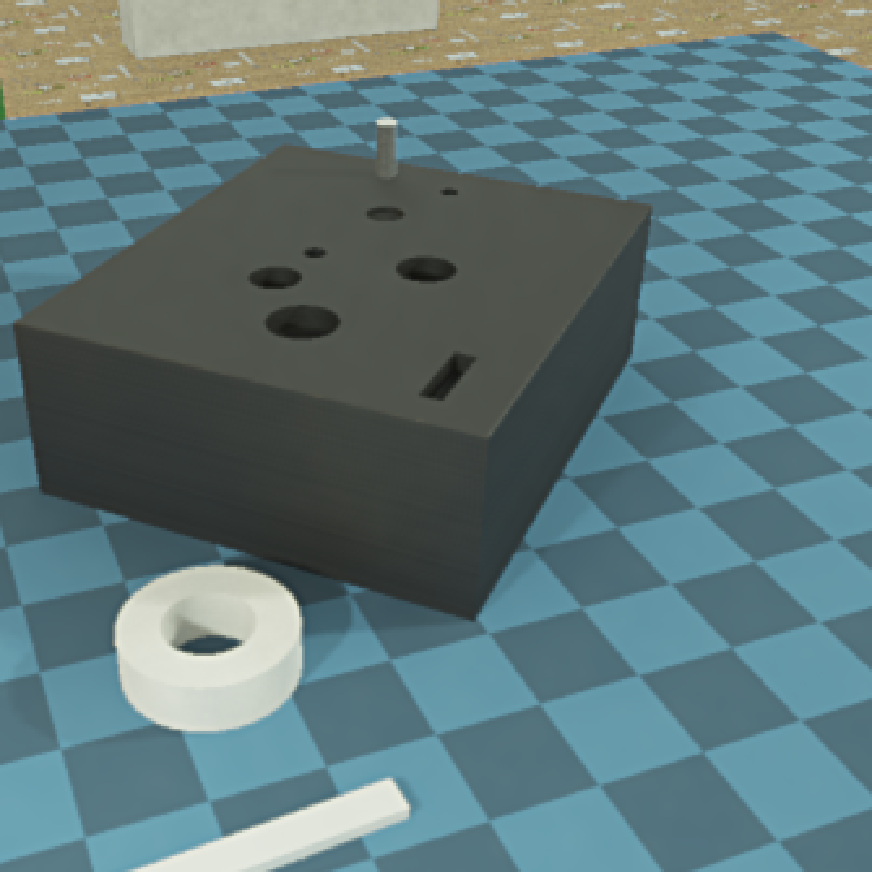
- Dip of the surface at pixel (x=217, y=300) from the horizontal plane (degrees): 0
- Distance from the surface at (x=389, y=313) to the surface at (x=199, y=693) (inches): 6.5
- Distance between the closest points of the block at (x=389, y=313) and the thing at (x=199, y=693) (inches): 1.1
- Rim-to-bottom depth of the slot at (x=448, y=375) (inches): 0.3
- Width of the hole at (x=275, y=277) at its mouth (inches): 0.8
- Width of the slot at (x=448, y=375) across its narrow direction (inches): 0.4
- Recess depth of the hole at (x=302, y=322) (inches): 0.4
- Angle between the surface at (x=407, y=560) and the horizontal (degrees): 90
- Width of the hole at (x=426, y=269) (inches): 1.0
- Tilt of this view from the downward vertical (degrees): 58
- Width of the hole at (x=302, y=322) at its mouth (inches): 1.1
